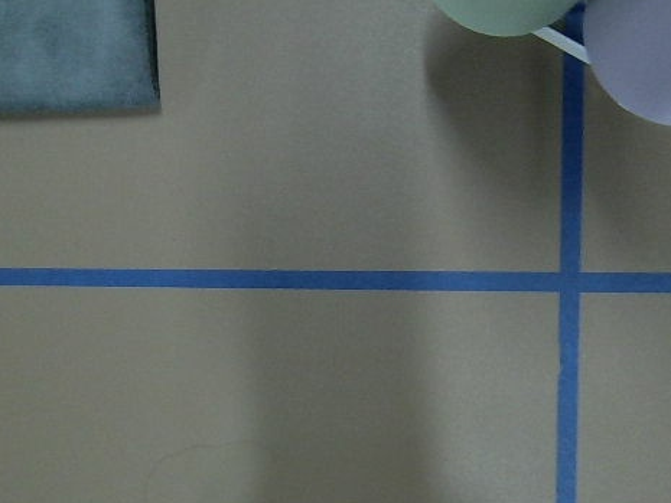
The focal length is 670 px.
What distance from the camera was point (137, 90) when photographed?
1.201 feet

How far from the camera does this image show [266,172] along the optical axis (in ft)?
1.183

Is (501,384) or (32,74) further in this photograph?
(32,74)

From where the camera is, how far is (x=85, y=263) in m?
0.382

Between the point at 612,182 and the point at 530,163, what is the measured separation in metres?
0.041

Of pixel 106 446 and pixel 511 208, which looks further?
pixel 106 446

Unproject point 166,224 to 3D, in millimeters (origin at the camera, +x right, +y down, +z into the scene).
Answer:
(-93, -15, 372)

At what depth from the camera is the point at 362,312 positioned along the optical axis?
351mm

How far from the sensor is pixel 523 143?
1.098 feet

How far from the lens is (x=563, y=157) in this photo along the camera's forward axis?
331 mm

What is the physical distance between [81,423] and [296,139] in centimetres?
20.3

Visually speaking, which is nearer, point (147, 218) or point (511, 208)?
point (511, 208)

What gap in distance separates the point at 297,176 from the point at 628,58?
0.567 feet

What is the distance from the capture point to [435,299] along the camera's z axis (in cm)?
34.3

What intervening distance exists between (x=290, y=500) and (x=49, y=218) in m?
0.209

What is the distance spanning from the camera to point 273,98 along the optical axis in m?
0.360

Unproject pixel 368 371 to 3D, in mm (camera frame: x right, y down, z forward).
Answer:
(18, 63, 350)

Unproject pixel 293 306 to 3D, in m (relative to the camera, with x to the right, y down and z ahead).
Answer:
(-0.022, 0.030, 0.358)

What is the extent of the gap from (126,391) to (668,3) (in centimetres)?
32.0

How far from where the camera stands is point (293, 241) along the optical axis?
35.8 cm

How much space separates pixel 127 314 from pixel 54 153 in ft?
0.329
